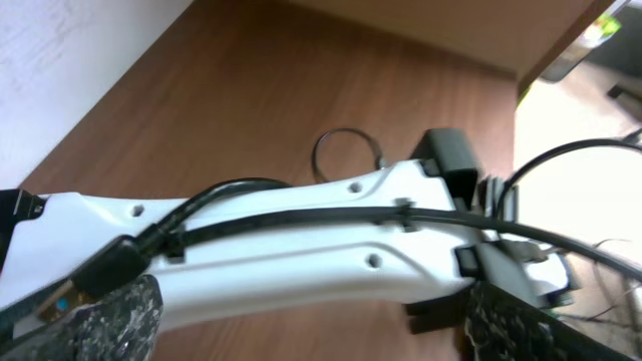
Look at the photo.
Question: how far between the spot at (482, 109) and the spot at (515, 107)
(in cm) Return JSON.
Answer: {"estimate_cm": 8.5}

Question: What distance separates the spot at (149, 100) from the spot at (556, 119) in cm? Return JSON.
Answer: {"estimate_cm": 215.7}

Question: Which one is more distant from the lens: the spot at (580, 80) or the spot at (149, 100)? Return JSON.
Answer: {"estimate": "spot at (580, 80)"}

Question: Is it the case that the spot at (47, 233) lies farther from the camera than the spot at (515, 107)? Return JSON.
Answer: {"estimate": false}

